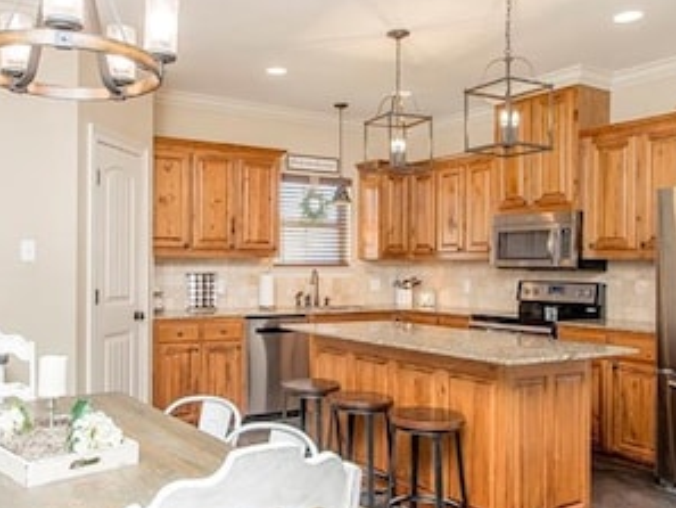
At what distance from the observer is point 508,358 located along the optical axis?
308 centimetres

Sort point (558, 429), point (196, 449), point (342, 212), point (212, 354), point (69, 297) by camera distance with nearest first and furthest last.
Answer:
1. point (196, 449)
2. point (558, 429)
3. point (69, 297)
4. point (212, 354)
5. point (342, 212)

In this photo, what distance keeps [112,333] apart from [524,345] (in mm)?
2748

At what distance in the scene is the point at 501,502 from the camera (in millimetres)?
3199

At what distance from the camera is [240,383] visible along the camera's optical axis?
5.90m

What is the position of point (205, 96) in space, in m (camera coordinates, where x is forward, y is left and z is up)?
(6.24, 1.11, 1.33)

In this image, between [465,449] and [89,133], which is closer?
[465,449]

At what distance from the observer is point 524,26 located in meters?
4.25

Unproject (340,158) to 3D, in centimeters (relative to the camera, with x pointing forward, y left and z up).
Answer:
(708, -3, 93)

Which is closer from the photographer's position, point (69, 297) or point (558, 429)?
point (558, 429)

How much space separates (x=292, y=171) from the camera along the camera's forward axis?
268 inches

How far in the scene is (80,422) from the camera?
1965 mm

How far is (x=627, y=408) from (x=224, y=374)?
306 cm

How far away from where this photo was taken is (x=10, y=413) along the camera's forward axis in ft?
6.74

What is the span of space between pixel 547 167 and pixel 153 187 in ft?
9.93

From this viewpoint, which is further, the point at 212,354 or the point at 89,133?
the point at 212,354

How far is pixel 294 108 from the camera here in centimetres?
666

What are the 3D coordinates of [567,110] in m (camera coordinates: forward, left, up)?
(5.22, -1.68, 1.04)

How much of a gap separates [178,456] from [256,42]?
327 centimetres

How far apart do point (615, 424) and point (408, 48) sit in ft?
9.14

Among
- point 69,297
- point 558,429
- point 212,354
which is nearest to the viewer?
point 558,429

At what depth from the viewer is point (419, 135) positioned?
7.31 metres

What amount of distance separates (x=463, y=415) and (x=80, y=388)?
2.26m
